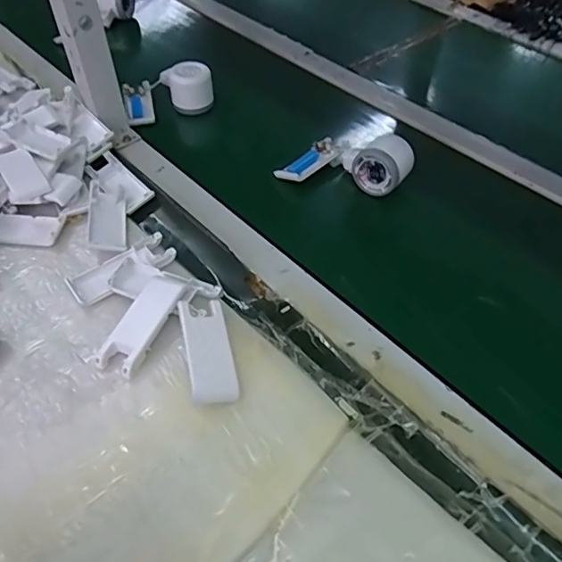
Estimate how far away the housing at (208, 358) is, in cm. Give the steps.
Edge pixels: (209, 300), (226, 403)
Actual size: about 9.0 cm
Apparent size = sqrt((226 - 209)^2 + (403 - 300)^2) = 104 px
Focal length: about 510 px
Depth = focal length * actual size / apparent size = 510 * 9.0 / 104 = 44.1 cm
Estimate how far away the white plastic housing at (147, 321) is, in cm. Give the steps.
Edge pixels: (167, 278), (104, 369)
Actual size: about 9.9 cm
Apparent size = sqrt((167 - 104)^2 + (369 - 278)^2) = 111 px
Depth = focal length * actual size / apparent size = 510 * 9.9 / 111 = 45.5 cm
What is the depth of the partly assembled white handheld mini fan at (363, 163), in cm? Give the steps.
Edge pixels: (274, 170), (411, 170)
Actual size: about 16.8 cm
Apparent size = 411 - 274 = 137 px
Depth = focal length * actual size / apparent size = 510 * 16.8 / 137 = 62.5 cm
